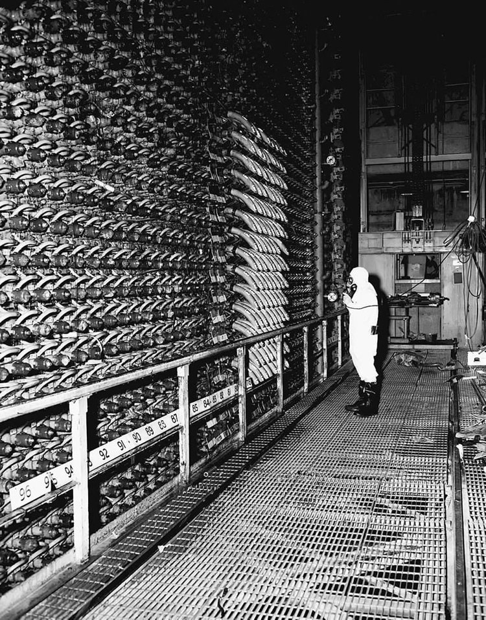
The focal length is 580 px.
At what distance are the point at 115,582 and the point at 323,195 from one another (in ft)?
25.4

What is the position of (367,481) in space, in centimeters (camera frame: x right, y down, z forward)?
(87, 120, 405)

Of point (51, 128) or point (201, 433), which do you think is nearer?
point (51, 128)

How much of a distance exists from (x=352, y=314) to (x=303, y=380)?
1.80 m

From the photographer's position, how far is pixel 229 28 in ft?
18.7

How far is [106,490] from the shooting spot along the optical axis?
382cm

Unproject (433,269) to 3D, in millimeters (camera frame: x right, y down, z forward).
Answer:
(4555, -970, 13828)

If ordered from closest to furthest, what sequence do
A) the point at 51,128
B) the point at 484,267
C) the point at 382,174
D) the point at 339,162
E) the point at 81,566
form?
the point at 81,566 → the point at 51,128 → the point at 339,162 → the point at 484,267 → the point at 382,174

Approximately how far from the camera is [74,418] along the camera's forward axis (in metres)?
2.71

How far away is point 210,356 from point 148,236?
1.00m

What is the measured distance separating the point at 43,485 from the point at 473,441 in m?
3.81

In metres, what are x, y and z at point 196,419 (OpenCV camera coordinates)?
(-0.32, 0.76, 4.02)

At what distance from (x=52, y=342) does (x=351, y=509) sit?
2.04m

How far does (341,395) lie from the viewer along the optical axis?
7.11 metres

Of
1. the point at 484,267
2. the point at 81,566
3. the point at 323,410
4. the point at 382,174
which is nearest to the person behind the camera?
the point at 81,566

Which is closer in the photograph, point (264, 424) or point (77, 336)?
point (77, 336)

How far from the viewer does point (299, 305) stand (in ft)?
26.5

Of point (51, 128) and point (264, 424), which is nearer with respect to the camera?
point (51, 128)

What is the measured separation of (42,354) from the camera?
3199 mm

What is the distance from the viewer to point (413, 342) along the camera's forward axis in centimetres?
1225

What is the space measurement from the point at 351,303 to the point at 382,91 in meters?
12.2

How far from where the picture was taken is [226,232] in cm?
570

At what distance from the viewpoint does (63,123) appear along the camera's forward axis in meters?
3.41
